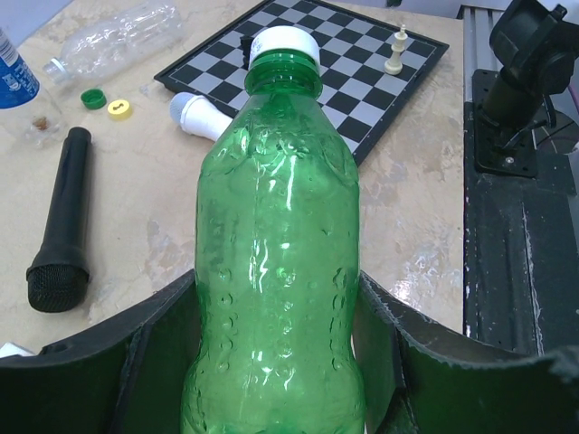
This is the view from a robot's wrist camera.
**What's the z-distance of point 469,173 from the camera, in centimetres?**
42.7 centimetres.

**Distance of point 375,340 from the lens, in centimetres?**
9.8 centimetres.

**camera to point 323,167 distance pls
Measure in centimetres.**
11.5 centimetres.

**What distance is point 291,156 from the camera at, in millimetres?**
111 millimetres.

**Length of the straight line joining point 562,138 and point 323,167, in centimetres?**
48.5 centimetres.

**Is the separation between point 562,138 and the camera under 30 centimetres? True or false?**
False.

